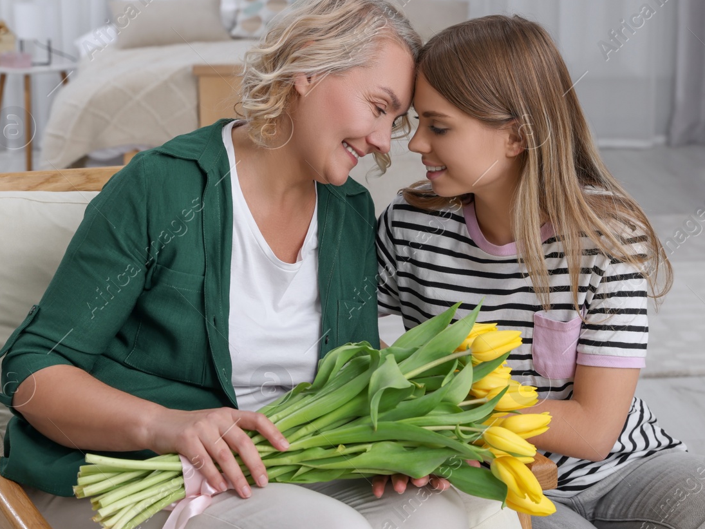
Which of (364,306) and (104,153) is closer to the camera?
(364,306)

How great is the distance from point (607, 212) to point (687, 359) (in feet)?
5.45

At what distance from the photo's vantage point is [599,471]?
4.86 ft

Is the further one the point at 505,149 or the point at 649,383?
the point at 649,383

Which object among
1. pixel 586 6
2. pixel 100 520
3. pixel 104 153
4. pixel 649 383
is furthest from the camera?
pixel 586 6

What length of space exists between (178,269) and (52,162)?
3.03 m

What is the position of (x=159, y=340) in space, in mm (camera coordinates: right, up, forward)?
(-250, -99, 1394)

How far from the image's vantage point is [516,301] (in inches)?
58.8

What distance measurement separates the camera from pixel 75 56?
5792 millimetres

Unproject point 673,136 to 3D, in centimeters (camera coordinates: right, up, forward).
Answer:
(181, 72, 590)

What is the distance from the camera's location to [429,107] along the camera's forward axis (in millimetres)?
1432

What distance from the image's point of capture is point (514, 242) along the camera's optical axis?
59.3 inches

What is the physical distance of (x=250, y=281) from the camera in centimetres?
145

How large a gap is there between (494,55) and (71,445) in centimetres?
73

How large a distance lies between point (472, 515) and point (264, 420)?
324mm

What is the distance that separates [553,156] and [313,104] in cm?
33

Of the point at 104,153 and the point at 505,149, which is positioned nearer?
the point at 505,149

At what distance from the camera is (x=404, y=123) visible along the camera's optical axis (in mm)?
1527

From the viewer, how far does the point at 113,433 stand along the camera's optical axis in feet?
4.09

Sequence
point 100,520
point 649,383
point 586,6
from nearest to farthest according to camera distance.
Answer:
1. point 100,520
2. point 649,383
3. point 586,6

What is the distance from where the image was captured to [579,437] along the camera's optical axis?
1.39 m

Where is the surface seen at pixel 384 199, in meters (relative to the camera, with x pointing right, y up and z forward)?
(0.10, 0.20, 3.33)

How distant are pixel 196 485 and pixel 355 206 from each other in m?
0.55
